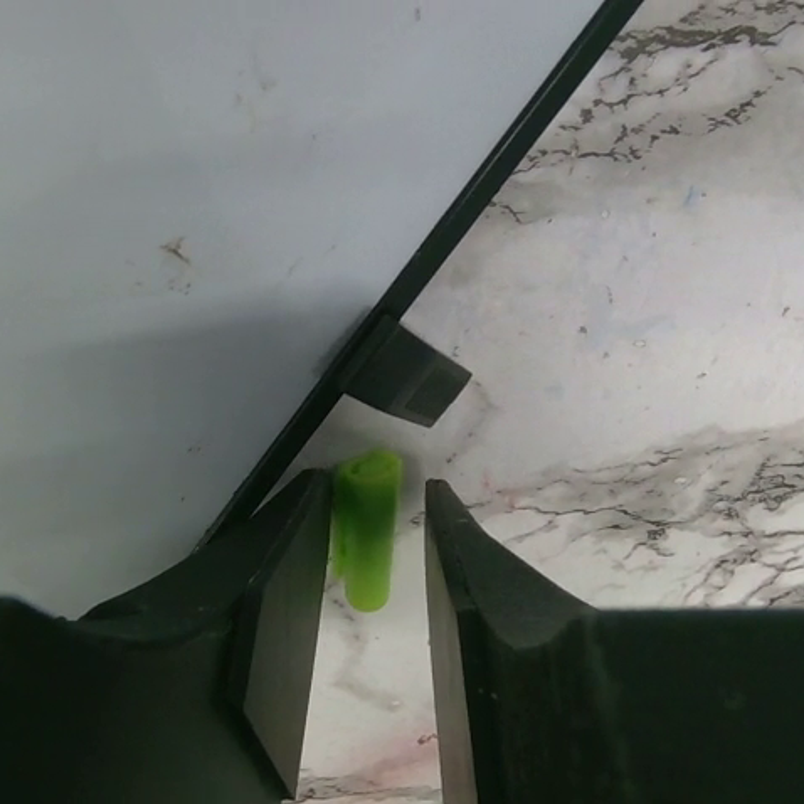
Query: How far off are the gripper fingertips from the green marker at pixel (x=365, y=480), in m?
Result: 0.005 m
